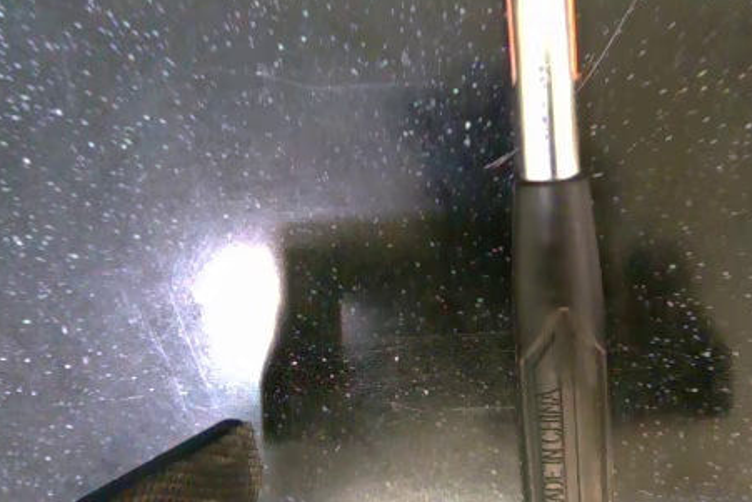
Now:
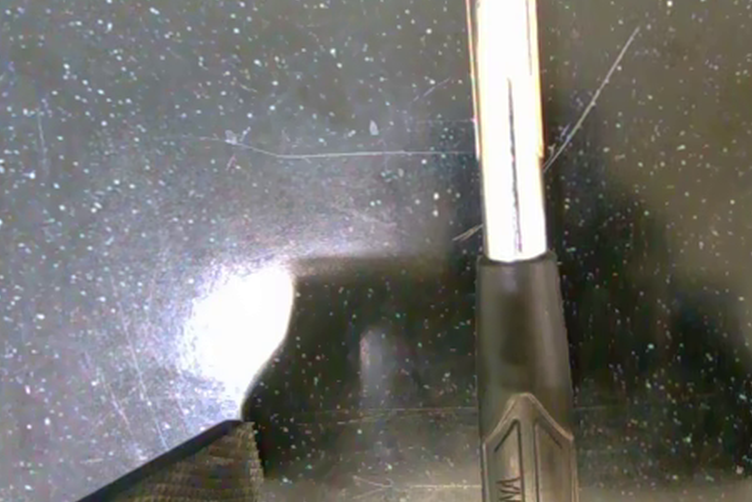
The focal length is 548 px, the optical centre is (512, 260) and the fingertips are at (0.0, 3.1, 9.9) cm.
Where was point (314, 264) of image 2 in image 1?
[349, 195]
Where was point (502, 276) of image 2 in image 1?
[539, 195]
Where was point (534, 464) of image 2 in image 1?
[571, 376]
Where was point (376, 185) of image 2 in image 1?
[408, 116]
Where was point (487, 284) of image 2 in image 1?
[525, 204]
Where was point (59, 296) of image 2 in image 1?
[92, 234]
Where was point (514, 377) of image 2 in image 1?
[551, 293]
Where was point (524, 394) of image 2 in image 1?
[562, 308]
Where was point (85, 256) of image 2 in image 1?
[118, 193]
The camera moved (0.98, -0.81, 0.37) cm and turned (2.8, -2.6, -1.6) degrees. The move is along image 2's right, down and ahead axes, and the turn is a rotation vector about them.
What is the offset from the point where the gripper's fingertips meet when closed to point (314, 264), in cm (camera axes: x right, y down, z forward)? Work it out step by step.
In image 1: (349, 195)
Lens distortion: small
Corrected for the turn = (349, 195) rotated by (-2.8, 2.6, 1.6) degrees = (378, 219)
Shift in x = 378 − 314 = 64 px
Pixels from centre = 378 − 512 = -134 px
Depth = (focal length × move right − pixels from centre × move ahead) / shift = (548 × 0.98 − (-134) × 0.37) / 64 = (537.04 − (-49.58)) / 64 = 586.62 / 64 = 9.2 cm
Right of the camera = (x − centre x) × depth / focal length = (314 − 512) × 9.2 / 548 = -3.3 cm
Down from the camera = (y − centre y) × depth / focal length = (264 − 260) × 9.2 / 548 = 0.1 cm
Offset = (right, down, depth) − fingertips = (-3.3, 0.1, 9.2) − (0.0, 3.1, 9.9) = (-3.3, -3.0, -0.7) cm
Would closing now pinch that exact spot? no
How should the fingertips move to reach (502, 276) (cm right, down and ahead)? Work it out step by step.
In image 1: (539, 195)
Lens distortion: small
Corrected for the turn = (539, 195) rotated by (-2.8, 2.6, 1.6) degrees = (565, 223)
Shift in x = 565 − 502 = 63 px
Pixels from centre = 565 − 512 = 53 px
Depth = (focal length × move right − pixels from centre × move ahead) / shift = (548 × 0.98 − 53 × 0.37) / 63 = (537.04 − 19.61) / 63 = 517.43 / 63 = 8.2 cm
Right of the camera = (x − centre x) × depth / focal length = (502 − 512) × 8.2 / 548 = -0.1 cm
Down from the camera = (y − centre y) × depth / focal length = (276 − 260) × 8.2 / 548 = 0.2 cm
Offset = (right, down, depth) − fingertips = (-0.1, 0.2, 8.2) − (0.0, 3.1, 9.9) = (-0.1, -2.9, -1.7) cm
Would closing now pinch that exact spot? no
